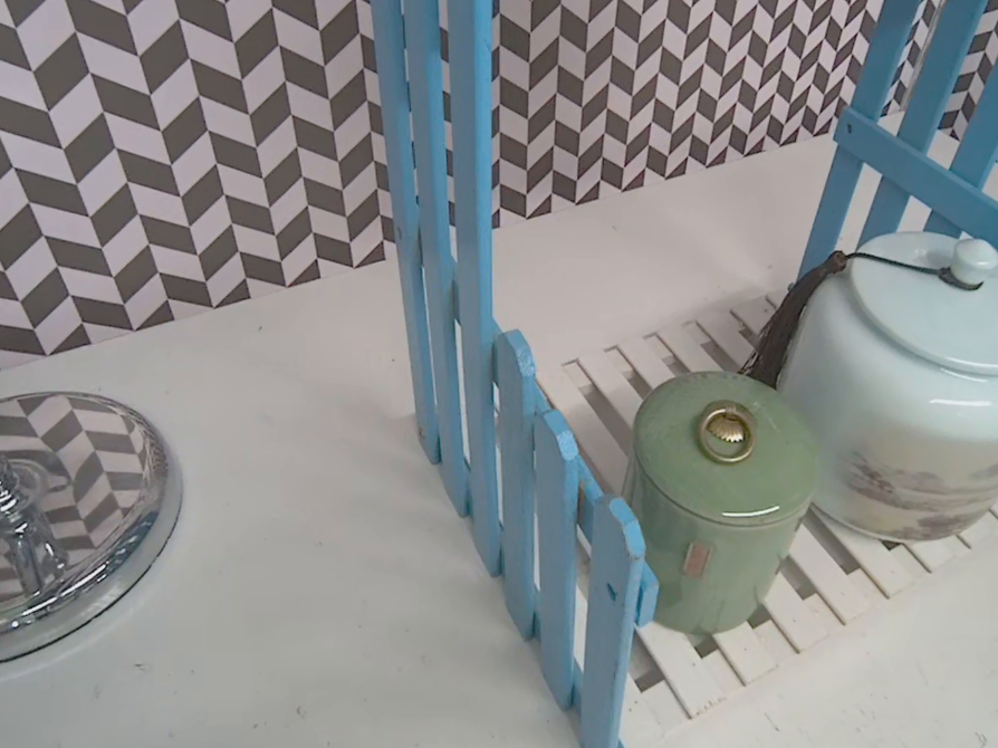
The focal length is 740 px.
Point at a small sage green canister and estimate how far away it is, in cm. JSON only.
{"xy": [721, 470], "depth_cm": 31.6}
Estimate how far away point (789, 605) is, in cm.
37.6
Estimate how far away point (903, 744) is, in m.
0.341
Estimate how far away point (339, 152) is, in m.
0.502
